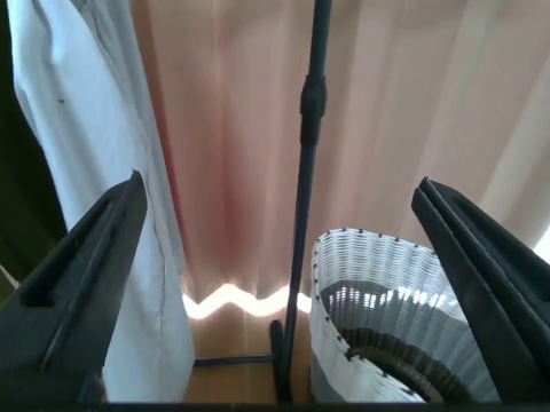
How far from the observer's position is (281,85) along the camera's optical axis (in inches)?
30.92

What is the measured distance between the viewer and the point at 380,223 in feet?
2.72

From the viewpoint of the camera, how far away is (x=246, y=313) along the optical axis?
3.498ft

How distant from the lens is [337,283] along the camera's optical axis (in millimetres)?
892

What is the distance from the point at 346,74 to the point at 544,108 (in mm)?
427

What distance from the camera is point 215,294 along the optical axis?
110.5cm

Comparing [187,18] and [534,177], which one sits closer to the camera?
[187,18]

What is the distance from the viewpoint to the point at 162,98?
0.73 metres

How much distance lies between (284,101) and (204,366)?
682 millimetres

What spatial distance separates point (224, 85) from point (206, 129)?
0.346 ft

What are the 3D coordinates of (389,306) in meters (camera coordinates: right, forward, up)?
(0.270, 0.901, -0.239)

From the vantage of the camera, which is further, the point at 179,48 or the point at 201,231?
the point at 201,231

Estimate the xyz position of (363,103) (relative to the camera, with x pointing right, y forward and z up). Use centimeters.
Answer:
(19.6, 84.1, 22.7)

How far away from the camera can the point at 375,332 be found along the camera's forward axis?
947 mm

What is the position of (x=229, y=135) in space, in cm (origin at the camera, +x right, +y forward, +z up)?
(-10.3, 84.3, 15.9)

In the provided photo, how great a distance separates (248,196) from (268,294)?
334mm

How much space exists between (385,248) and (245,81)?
468mm

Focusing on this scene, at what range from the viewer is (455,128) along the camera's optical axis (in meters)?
0.86

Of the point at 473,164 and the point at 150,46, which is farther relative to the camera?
the point at 473,164

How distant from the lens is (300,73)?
0.77m

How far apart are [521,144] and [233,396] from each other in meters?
0.90
